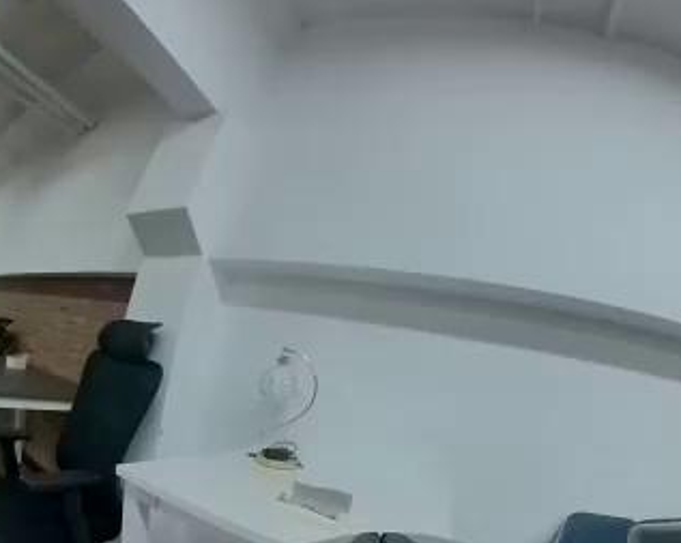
From where the camera stands, is the spot at (207, 260) or the spot at (153, 387) closer? -> The spot at (153, 387) is in front.
please estimate depth for the spot at (428, 417)
No need to be exact. -> About 98 centimeters.
Distance from camera: which is greater, the spot at (132, 162) or the spot at (190, 537)? -> The spot at (132, 162) is further away.
Please tell me the depth of the spot at (462, 155) as seen from the camera. No need to be exact. -> Somewhere near 119 centimeters.
dist the spot at (462, 155) to the spot at (207, 260)? No need to be exact. -> My estimate is 108 centimeters.
